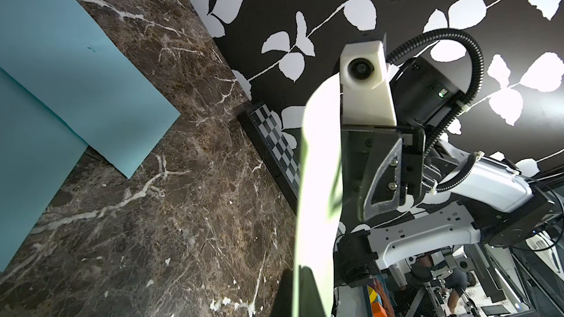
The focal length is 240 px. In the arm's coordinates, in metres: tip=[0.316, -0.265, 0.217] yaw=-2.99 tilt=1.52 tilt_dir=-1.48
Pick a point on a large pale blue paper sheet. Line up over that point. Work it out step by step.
Large pale blue paper sheet: pixel (24, 20)
Where the gripper would land: below the picture
Offset right in the picture: about -0.209 m
Offset up in the picture: about 0.220 m
Picture right, in the arm's axes = (cos(yaw), sin(yaw)) = (cos(-2.99), sin(-2.99)) = (-0.989, -0.151)
Picture up, in the arm's axes = (-sin(yaw), cos(yaw)) = (0.151, -0.989)
Move = offset right * picture right + offset up * picture up = -0.209 * (-0.989, -0.151) + 0.220 * (0.151, -0.989) = (0.240, -0.186) m
Goal = tip + move = (0.316, -0.265) + (0.240, -0.186) = (0.556, -0.451) m
Length of the move = sqrt(0.240^2 + (-0.186)^2) = 0.304 m
Already lined up (within 0.02 m)? 0.304 >= 0.02, so no
